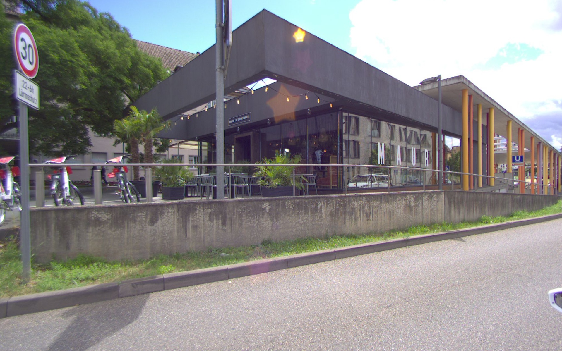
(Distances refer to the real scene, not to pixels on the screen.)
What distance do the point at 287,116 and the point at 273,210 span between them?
6.98 metres

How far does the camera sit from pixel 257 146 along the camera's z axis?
13658mm

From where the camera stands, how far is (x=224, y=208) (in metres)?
5.42

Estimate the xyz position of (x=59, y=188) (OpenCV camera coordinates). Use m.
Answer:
(-3.86, 0.19, 4.97)

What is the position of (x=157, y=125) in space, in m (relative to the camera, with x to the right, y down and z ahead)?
(-4.39, -1.74, 10.06)

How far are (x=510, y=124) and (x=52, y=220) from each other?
3438cm

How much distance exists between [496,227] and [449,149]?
34.7 ft

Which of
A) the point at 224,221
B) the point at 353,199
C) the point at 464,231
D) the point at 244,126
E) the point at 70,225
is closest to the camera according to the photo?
the point at 70,225

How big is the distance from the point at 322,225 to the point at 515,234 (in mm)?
5208

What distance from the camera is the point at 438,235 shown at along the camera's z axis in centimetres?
687

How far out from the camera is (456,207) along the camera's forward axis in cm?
890

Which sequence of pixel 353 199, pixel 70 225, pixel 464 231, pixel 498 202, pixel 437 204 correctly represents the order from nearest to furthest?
1. pixel 70 225
2. pixel 353 199
3. pixel 464 231
4. pixel 437 204
5. pixel 498 202

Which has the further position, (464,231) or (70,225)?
(464,231)

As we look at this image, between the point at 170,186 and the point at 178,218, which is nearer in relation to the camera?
the point at 178,218

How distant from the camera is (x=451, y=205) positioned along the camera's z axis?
28.7ft

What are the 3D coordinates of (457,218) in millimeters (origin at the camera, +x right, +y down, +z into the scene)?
(5447, 1219, 8991)

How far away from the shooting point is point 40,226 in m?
4.16

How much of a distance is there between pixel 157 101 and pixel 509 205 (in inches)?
568

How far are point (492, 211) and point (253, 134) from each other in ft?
32.6

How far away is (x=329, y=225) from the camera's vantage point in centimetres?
654

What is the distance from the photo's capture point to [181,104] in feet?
33.1

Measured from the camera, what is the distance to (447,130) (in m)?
16.7

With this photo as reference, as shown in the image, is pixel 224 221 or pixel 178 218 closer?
pixel 178 218
